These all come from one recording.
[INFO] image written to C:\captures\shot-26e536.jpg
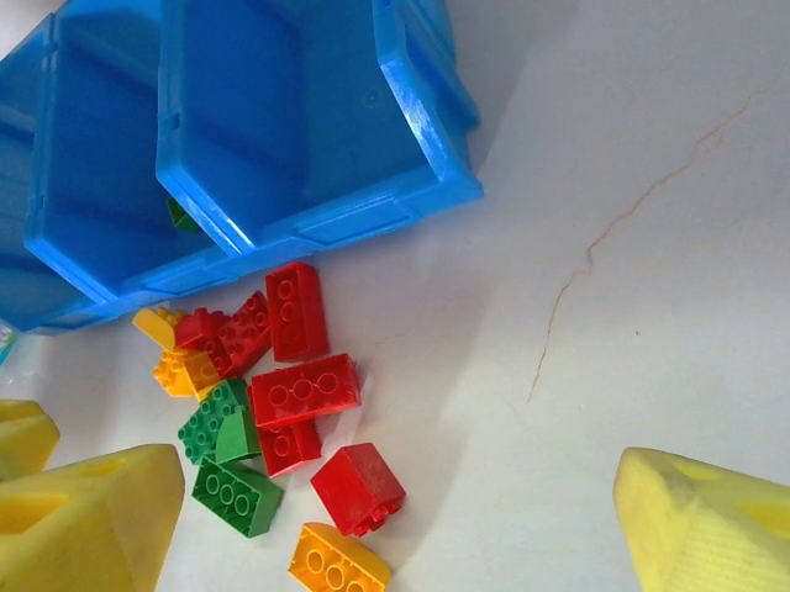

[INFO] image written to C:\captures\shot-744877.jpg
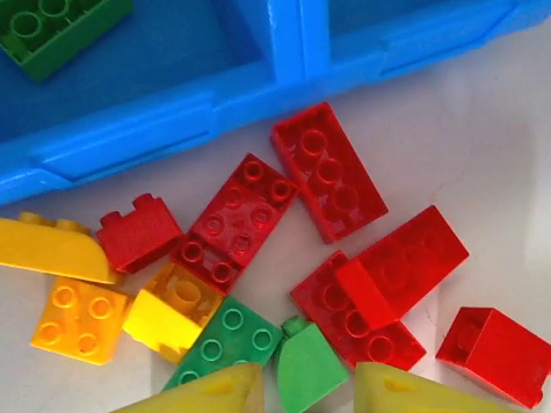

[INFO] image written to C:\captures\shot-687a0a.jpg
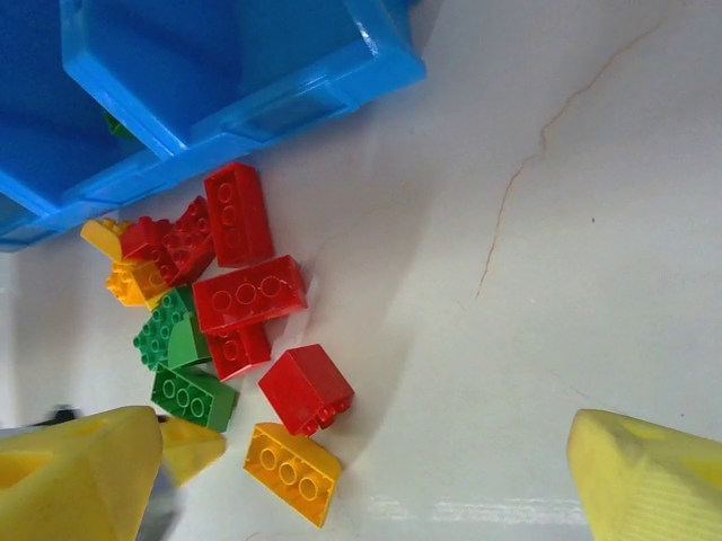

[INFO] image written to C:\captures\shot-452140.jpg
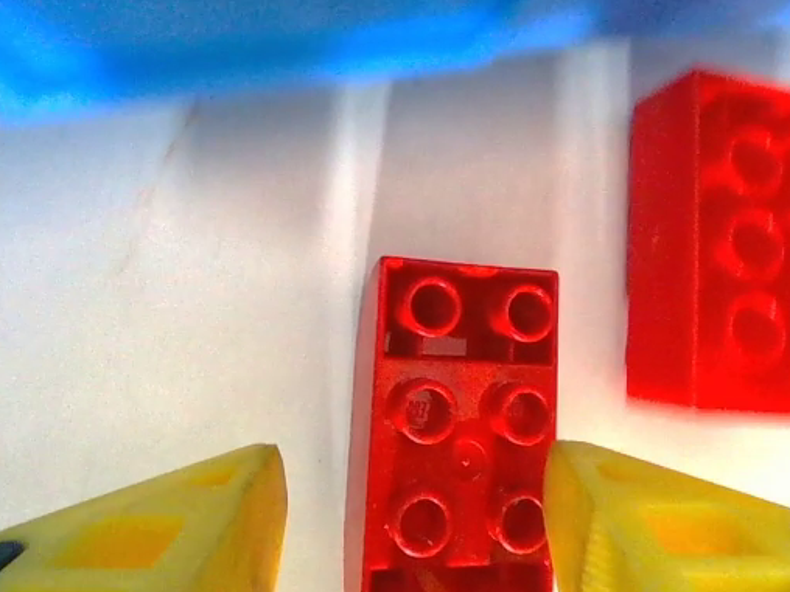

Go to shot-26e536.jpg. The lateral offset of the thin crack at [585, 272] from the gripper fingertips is 10.0 centimetres to the right.
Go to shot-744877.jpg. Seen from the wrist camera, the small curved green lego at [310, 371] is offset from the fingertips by 0.2 centimetres to the right.
